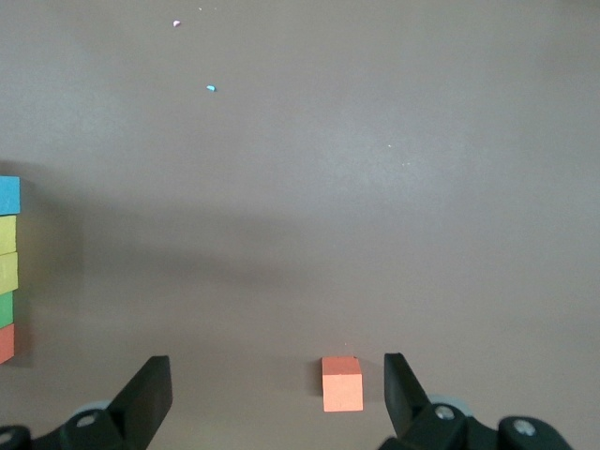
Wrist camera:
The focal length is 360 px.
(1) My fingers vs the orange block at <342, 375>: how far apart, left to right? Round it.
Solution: That's 8 centimetres right.
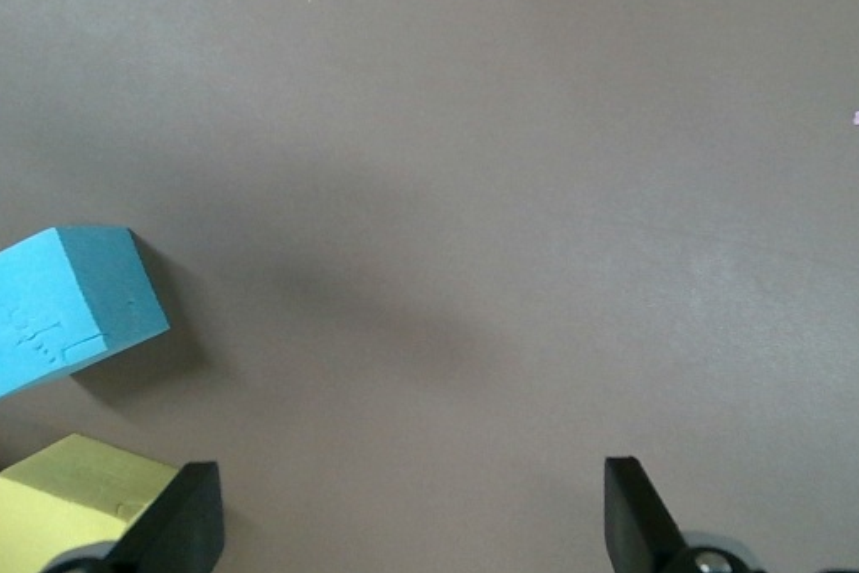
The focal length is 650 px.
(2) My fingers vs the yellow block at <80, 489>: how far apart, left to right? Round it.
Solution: That's 16 centimetres left.
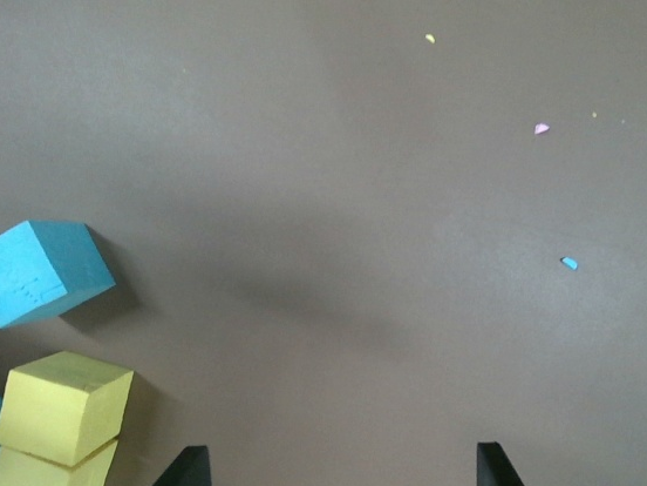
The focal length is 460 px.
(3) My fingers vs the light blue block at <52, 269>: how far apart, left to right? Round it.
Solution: That's 22 centimetres left.
